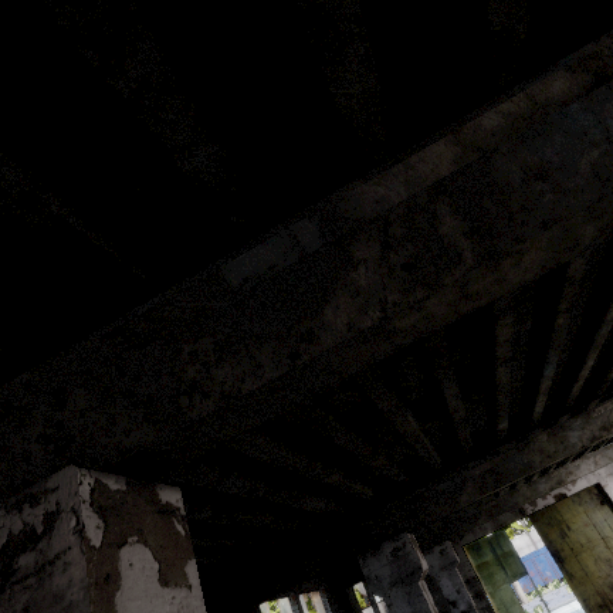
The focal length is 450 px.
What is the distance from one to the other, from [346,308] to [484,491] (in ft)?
19.8

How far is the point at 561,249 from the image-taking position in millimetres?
1507

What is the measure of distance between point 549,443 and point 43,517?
6.57m

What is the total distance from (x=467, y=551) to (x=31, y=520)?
61.2ft

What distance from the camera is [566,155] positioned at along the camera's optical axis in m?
1.41

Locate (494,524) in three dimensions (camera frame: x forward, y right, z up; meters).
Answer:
(16.09, 7.08, -8.23)

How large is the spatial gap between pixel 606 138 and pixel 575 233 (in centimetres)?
29

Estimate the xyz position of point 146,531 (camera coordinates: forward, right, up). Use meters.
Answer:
(1.57, -0.56, -0.80)

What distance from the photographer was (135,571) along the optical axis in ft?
4.68

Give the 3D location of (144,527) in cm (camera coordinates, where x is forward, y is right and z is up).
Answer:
(157, -57, -78)

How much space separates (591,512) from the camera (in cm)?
1538

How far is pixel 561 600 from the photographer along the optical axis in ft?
74.6

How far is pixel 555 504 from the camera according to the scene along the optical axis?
52.2ft

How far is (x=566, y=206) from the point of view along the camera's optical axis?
4.54 feet

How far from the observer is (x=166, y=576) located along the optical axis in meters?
1.54

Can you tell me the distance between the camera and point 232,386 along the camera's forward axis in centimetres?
153

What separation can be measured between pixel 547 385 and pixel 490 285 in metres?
4.15
